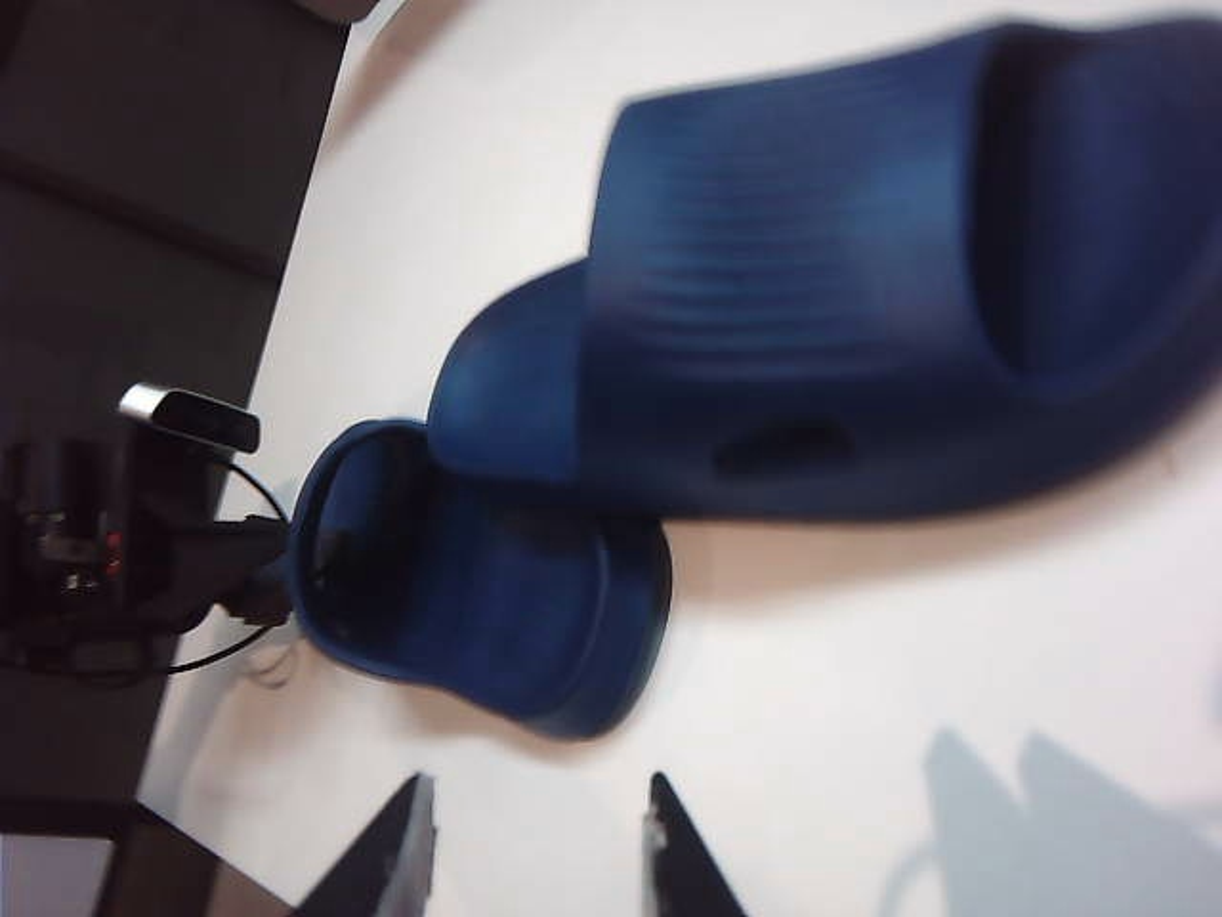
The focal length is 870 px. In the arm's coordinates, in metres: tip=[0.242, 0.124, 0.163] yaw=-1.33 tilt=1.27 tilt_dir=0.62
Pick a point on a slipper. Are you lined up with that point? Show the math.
Slipper: at (905, 285)
Where the gripper would land if it went straight down: (1123, 890)
Error right in the picture ≈ 0.013 m, after correcting for the viewing angle (in raw pixels, the point is left of the landing spot)
Error up in the picture ≈ 0.111 m
Picture right, in the arm's axes = (cos(yaw), sin(yaw)) = (cos(-1.33), sin(-1.33)) = (0.238, -0.971)
Picture up, in the arm's axes = (-sin(yaw), cos(yaw)) = (0.971, 0.238)
Move = error right * picture right + error up * picture up = 0.013 * (0.238, -0.971) + 0.111 * (0.971, 0.238) = (0.111, 0.014) m
New position = tip + move = (0.242, 0.124) + (0.111, 0.014) = (0.353, 0.138) m
Length of the move = sqrt(0.111^2 + 0.014^2) = 0.112 m
Lined up (within 0.02 m)? 0.112 >= 0.02, so no
